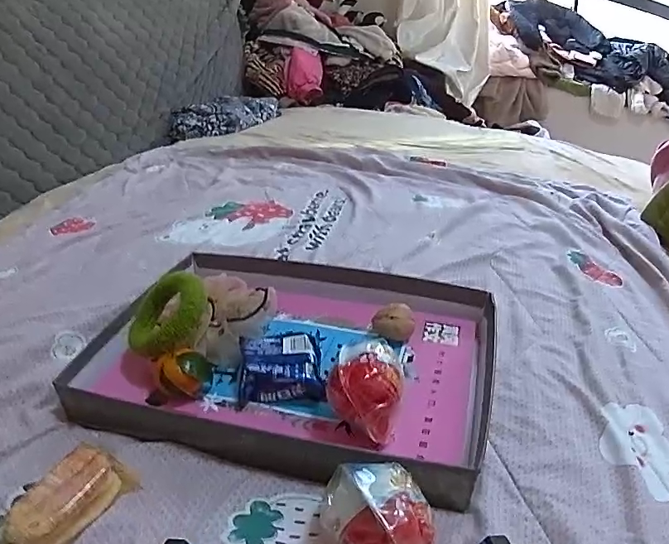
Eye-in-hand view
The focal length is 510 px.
the spot at pixel (172, 256) camera distance ... 0.572m
the spot at pixel (300, 382) camera range ... 0.341m
direct distance the spot at pixel (318, 383)–the spot at pixel (320, 101) ... 1.690m
foreground pick, the spot at pixel (544, 521) vs the spot at pixel (59, 63) ... The spot at pixel (544, 521)
far object the spot at pixel (53, 279) vs the spot at pixel (320, 101) ... The spot at pixel (320, 101)
